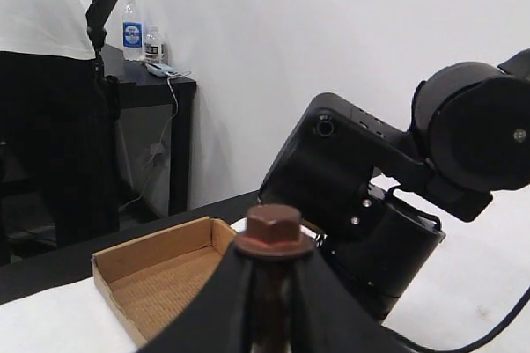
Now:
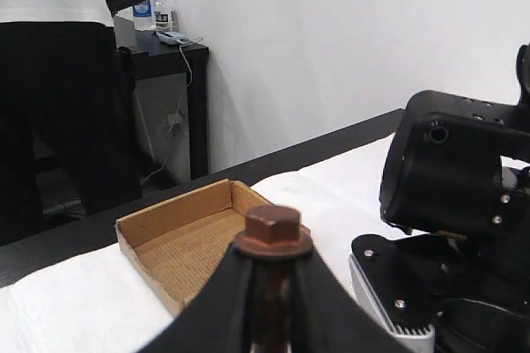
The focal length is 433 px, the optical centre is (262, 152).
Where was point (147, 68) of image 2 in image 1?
[133, 97]
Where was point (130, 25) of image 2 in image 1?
[120, 54]
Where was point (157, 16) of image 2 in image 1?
[147, 47]
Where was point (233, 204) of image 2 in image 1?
[212, 242]
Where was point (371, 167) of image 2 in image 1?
hidden
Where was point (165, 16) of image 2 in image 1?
[156, 48]
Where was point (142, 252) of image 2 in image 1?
[117, 288]
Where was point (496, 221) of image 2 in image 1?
moved
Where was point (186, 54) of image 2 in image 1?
[173, 86]
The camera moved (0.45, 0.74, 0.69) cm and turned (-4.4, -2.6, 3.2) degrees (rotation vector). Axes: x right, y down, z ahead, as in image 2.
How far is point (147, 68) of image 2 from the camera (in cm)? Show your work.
Match in image 1: (133, 97)
Lens distortion: small
With the camera's turn undone = (133, 97) rotated by (4.4, 2.6, -3.2) degrees = (149, 71)
Shift in y = 71 - 68 = 3 px, too small to triangulate
Depth by eye ≈ 143.6 cm
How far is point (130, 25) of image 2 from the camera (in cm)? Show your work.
Match in image 1: (120, 54)
Lens distortion: small
With the camera's turn undone = (120, 54) rotated by (4.4, 2.6, -3.2) degrees = (133, 28)
Shift in x = 133 - 130 = 3 px, too small to triangulate
Depth by eye ≈ 182.8 cm
